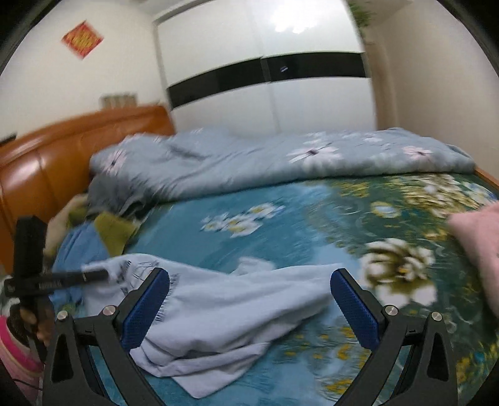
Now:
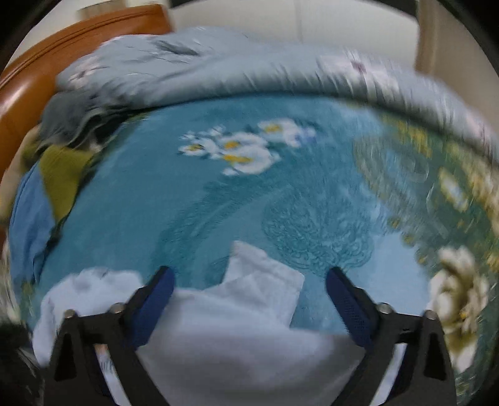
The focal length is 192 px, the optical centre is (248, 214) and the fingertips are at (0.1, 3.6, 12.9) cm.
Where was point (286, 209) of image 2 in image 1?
[265, 246]
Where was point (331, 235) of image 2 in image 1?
[289, 252]
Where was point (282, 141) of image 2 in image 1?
[263, 215]
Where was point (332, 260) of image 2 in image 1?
[290, 262]
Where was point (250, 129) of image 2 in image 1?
[244, 212]
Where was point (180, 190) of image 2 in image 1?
[205, 247]
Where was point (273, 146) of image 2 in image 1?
[258, 219]
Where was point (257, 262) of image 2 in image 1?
[249, 261]
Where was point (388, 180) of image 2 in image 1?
[327, 220]
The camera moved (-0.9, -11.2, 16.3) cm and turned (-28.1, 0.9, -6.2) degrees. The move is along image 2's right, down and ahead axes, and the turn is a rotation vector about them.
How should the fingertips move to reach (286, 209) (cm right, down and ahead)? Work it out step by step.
In image 1: (265, 246)
Lens distortion: small
Corrected for the turn = (265, 246) rotated by (28.1, -0.9, 6.2) degrees = (264, 151)
Disparity in y = 151 - 209 = -58 px
Pixels from centre = 151 - 214 = -63 px
Depth = (focal length × move down - pixels from centre × move ahead) / disparity = (192 × (-11.2) - (-63) × 16.3) / (-58) = (-2150.4 - (-1026.9)) / (-58) = -1123.5 / (-58) = 19.4 cm
Right of the camera = (x - centre x) × depth / focal length = (286 - 248) × 19.4 / 192 = 3.8 cm
Down from the camera = (y - centre y) × depth / focal length = (209 - 214) × 19.4 / 192 = -0.5 cm
Offset = (right, down, depth) - fingertips = (3.8, -0.5, 19.4) - (0.1, 3.6, 12.9) = (3.7, -4.1, 6.5) cm
Between the fingers? no
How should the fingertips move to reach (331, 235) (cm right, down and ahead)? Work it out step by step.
In image 1: (289, 252)
Lens distortion: small
Corrected for the turn = (289, 252) rotated by (28.1, -0.9, 6.2) degrees = (287, 160)
Disparity in y = 160 - 235 = -75 px
Pixels from centre = 160 - 214 = -54 px
Depth = (focal length × move down - pixels from centre × move ahead) / disparity = (192 × (-11.2) - (-54) × 16.3) / (-75) = (-2150.4 - (-880.2)) / (-75) = -1270.2 / (-75) = 16.9 cm
Right of the camera ≈ 7.8 cm
Down from the camera ≈ 1.9 cm
Offset = (right, down, depth) - fingertips = (7.8, 1.9, 16.9) - (0.1, 3.6, 12.9) = (7.7, -1.7, 4.0) cm
Between the fingers? no
